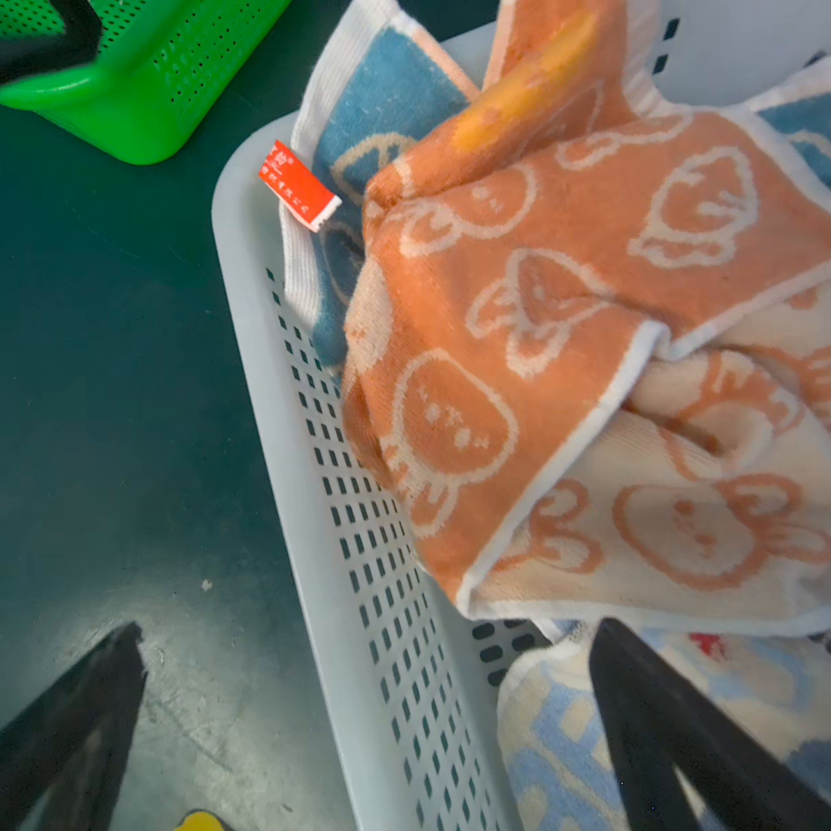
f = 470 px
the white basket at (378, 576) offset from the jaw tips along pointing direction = 0.068 metres
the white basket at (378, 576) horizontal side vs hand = right
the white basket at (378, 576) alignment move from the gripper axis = right 0.010 metres, down 0.055 metres
